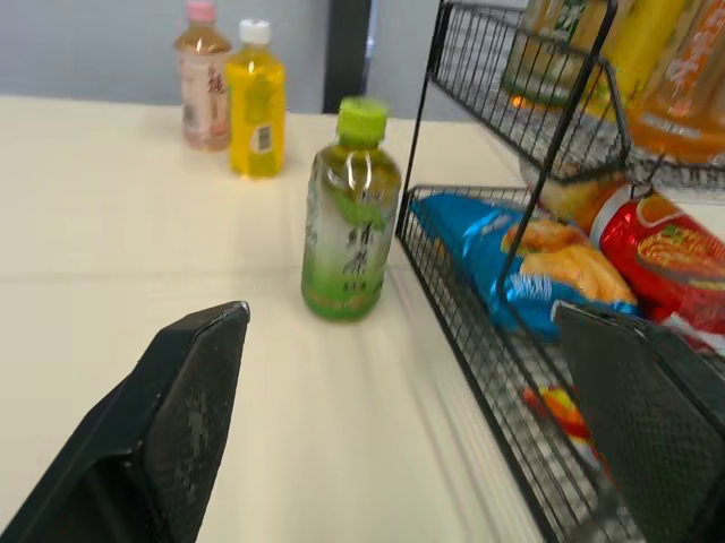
camera to the yellow bottle seen at (255, 72) distance pls
Use inches. No need to be exact.
About 17 inches.
What's the overall length of the green-capped bottle seen at (354, 191)? Use inches. No need to be exact.
I'd put the green-capped bottle seen at (354, 191) at 6 inches.
width of the green cap seen at (364, 115)? Use inches. No need to be exact.
Probably around 1 inch.
Depth to the green-capped bottle seen at (354, 191), please. Use inches. No need to be exact.
Estimated at 11 inches.
How broad is the green-capped bottle seen at (354, 191)? Use inches. No need to be exact.
Around 2 inches across.
